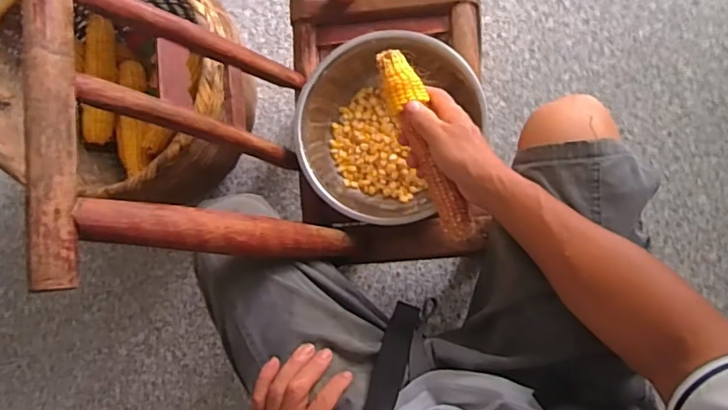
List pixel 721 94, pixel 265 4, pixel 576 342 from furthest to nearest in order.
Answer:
1. pixel 265 4
2. pixel 721 94
3. pixel 576 342

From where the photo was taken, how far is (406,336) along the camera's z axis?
0.600m

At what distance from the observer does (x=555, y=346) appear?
1.606 ft

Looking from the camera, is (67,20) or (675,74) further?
(675,74)

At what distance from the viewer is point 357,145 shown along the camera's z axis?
2.298ft

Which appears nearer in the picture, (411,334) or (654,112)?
(411,334)

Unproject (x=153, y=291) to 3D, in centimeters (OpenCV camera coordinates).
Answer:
(-40.7, 16.7, 103.9)

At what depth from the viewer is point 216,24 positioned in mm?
766

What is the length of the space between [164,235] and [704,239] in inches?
33.81

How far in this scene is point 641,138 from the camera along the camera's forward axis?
0.912 metres

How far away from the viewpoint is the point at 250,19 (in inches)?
41.60

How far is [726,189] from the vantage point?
2.881 feet

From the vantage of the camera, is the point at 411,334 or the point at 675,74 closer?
the point at 411,334

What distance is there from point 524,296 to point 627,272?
11.7cm

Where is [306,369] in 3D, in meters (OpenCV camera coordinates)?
(-0.058, 0.166, 0.539)

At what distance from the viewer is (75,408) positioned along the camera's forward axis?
103.8 cm

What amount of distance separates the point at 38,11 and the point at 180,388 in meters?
0.787

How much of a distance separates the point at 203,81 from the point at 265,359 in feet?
1.305

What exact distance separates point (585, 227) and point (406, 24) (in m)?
0.382

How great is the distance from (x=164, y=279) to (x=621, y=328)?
853 millimetres

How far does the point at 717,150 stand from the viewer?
0.886 meters

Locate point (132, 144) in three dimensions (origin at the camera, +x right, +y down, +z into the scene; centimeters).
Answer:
(-40.7, -10.7, 94.9)

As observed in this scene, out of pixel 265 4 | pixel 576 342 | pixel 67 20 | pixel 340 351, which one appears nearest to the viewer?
pixel 67 20
